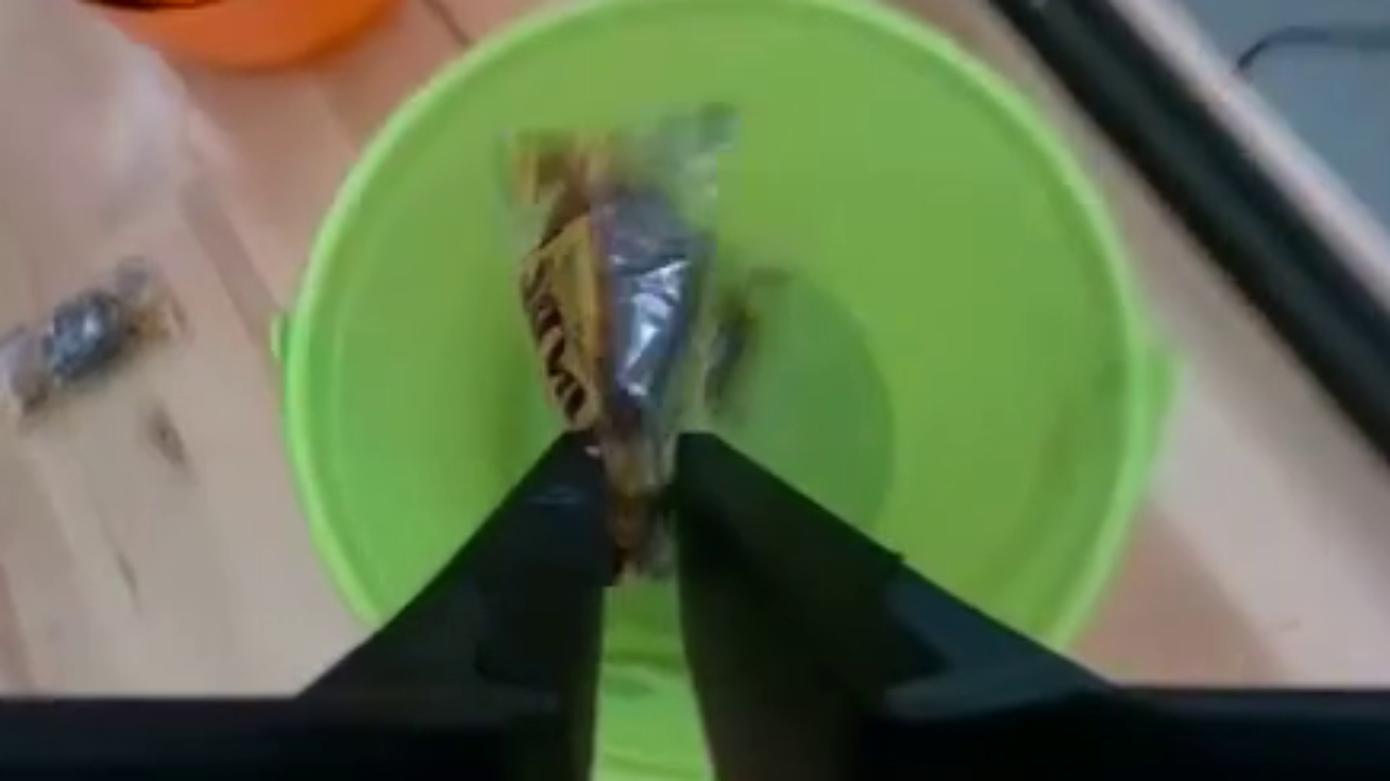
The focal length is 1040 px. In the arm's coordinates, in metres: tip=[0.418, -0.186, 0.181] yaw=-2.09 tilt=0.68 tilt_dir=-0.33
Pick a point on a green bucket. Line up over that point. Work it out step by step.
Green bucket: pixel (884, 387)
Where the gripper would land: (697, 587)
Gap right in the picture ≈ 0.052 m
Gap up in the picture ≈ 0.052 m
Picture right, in the arm's axes = (cos(yaw), sin(yaw)) = (cos(-2.09), sin(-2.09)) = (-0.496, -0.868)
Picture up, in the arm's axes = (-sin(yaw), cos(yaw)) = (0.868, -0.496)
Move = gap right × picture right + gap up × picture up = 0.052 × (-0.496, -0.868) + 0.052 × (0.868, -0.496) = (0.019, -0.071) m
Goal = tip + move = (0.418, -0.186) + (0.019, -0.071) = (0.437, -0.257) m
Distance to move = √(0.019² + (-0.071)²) = 0.073 m
Lined up already (within 0.02 m)? 0.073 ≥ 0.02, so no
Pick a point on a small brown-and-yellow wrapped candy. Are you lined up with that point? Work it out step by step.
Small brown-and-yellow wrapped candy: pixel (613, 298)
Where the gripper would land: (697, 587)
Gap right in the picture ≈ -0.004 m
Gap up in the picture ≈ 0.019 m
Picture right, in the arm's axes = (cos(yaw), sin(yaw)) = (cos(-2.09), sin(-2.09)) = (-0.496, -0.868)
Picture up, in the arm's axes = (-sin(yaw), cos(yaw)) = (0.868, -0.496)
Move = gap right × picture right + gap up × picture up = -0.004 × (-0.496, -0.868) + 0.019 × (0.868, -0.496) = (0.018, -0.006) m
Goal = tip + move = (0.418, -0.186) + (0.018, -0.006) = (0.436, -0.192) m
Distance to move = √(0.018² + (-0.006)²) = 0.019 m
Lined up (within 0.02 m)? 0.019 < 0.02, so yes
